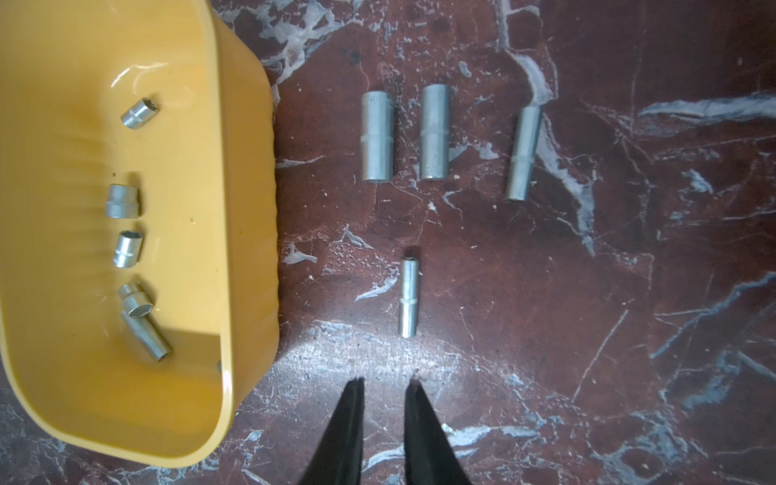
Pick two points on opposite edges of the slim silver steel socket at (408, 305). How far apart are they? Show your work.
Actual span ~ 5.0 cm
Edges: (407, 337), (410, 257)
Span in pixels = sqrt((410 - 407)**2 + (337 - 257)**2) = 80 px
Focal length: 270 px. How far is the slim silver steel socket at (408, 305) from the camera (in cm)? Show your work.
Depth = focal length * actual span / span in pixels = 270 * 5.0 / 80 = 16.9 cm
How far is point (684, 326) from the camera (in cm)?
15.1
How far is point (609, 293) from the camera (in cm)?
15.7
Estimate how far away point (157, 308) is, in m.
0.218
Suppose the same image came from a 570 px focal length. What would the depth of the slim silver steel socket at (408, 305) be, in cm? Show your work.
Depth = focal length * actual span / span in pixels = 570 * 5.0 / 80 = 35.6 cm
